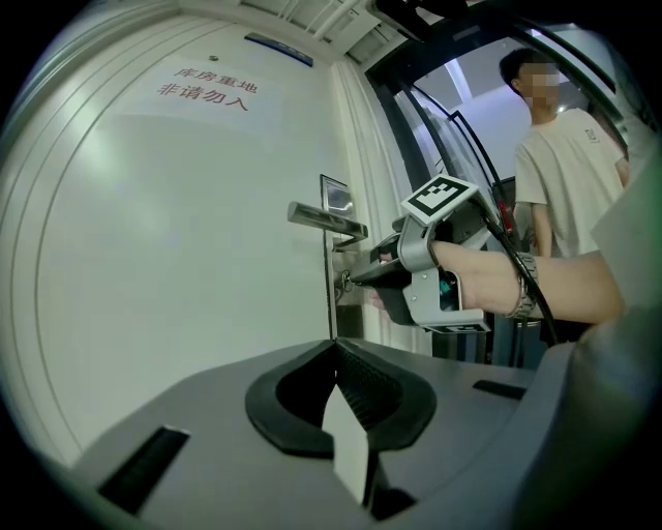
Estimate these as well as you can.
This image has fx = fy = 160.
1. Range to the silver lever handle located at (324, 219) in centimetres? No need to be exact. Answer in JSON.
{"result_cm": 18}
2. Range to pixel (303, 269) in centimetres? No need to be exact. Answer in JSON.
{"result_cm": 23}
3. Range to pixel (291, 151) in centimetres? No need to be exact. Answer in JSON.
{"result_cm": 24}
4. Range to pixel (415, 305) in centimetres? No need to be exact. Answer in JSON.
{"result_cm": 12}
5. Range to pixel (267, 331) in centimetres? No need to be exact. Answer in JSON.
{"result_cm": 18}
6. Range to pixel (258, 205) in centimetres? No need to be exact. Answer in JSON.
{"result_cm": 20}
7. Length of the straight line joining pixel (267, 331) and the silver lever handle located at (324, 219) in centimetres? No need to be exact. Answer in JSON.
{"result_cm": 16}
